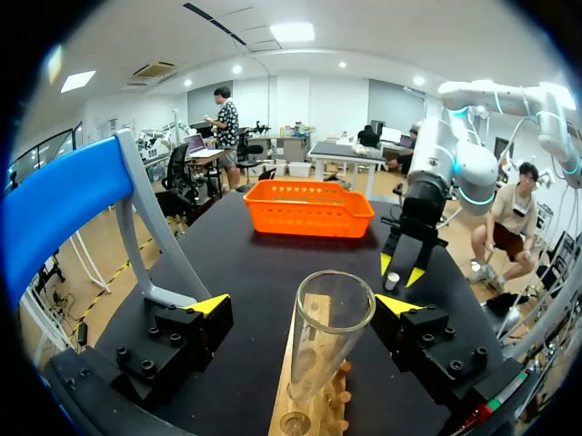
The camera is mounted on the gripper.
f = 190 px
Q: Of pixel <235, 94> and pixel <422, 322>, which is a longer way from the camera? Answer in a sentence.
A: Pixel <235, 94> is the more distant one.
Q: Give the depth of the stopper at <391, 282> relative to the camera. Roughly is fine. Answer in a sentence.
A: It's roughly 0.3 m from the lens.
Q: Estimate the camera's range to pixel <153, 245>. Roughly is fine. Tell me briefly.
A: Estimated at 1.6 m.
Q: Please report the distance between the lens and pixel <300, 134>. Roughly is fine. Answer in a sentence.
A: Pixel <300, 134> sits about 3.5 m away.
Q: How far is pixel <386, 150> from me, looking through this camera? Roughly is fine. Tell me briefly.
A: 4.5 m, roughly.
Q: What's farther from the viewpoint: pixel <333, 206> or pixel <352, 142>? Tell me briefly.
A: Pixel <352, 142>, by depth.
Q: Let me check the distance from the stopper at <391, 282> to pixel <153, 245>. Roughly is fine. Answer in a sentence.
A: It's about 2.2 m.
